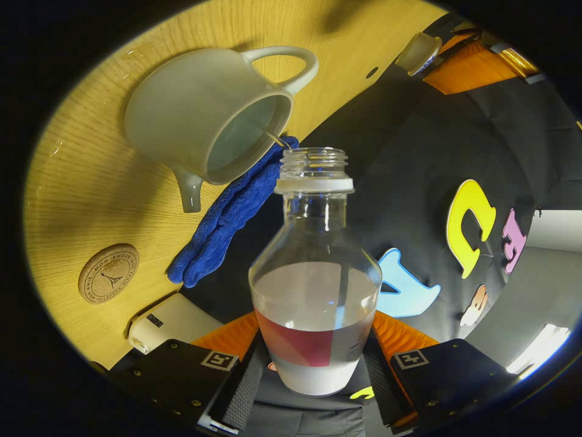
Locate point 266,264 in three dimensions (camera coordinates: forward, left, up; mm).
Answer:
(85, 11, -23)

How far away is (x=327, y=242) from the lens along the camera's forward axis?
80 mm

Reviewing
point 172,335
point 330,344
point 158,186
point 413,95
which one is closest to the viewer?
point 330,344

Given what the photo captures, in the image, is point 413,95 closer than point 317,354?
No

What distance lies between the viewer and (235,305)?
43.3cm

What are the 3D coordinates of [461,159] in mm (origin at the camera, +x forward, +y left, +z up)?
(415, -537, 224)

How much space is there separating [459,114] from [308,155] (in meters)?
0.683

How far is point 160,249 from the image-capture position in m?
0.267

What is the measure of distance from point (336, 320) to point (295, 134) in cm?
41.2

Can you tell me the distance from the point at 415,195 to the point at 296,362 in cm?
49.4

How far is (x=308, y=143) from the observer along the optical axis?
43.4 cm

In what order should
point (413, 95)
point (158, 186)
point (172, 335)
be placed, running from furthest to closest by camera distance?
point (413, 95) > point (172, 335) > point (158, 186)

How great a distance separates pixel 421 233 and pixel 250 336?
49.3cm

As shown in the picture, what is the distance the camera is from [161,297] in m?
0.346

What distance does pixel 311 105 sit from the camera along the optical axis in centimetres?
31.9

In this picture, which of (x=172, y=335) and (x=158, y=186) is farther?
(x=172, y=335)

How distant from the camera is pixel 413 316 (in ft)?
1.428

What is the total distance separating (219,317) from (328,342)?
484 mm

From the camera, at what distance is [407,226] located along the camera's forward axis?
421mm

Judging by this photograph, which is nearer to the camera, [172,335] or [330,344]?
[330,344]

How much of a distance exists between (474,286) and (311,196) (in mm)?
847

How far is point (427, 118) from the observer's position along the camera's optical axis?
0.407 m

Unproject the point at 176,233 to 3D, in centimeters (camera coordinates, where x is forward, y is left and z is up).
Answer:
(29.0, 19.6, -2.7)
